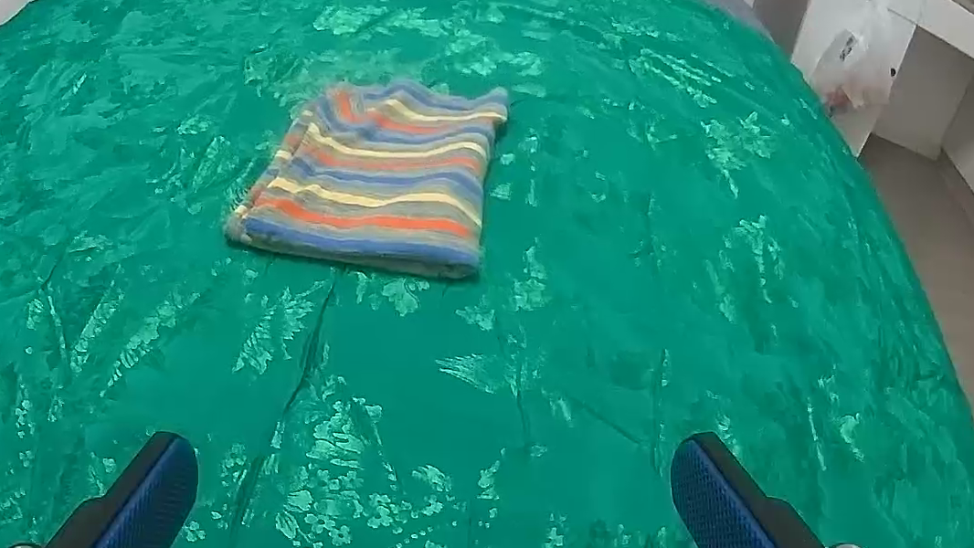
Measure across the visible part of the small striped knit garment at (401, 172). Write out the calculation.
Physical span ~ 17.8 cm
Edges: (276, 153), (483, 185)
Apparent span = sqrt((483 - 276)**2 + (185 - 153)**2) = 209 px
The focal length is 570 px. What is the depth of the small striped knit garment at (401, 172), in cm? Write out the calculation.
Depth = focal length * physical span / apparent span = 570 * 17.8 / 209 = 48.5 cm
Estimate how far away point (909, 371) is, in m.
0.35
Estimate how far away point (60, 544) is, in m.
0.07
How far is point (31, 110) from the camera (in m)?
0.54
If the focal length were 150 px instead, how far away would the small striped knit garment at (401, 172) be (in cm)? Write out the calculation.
Depth = focal length * physical span / apparent span = 150 * 17.8 / 209 = 12.8 cm
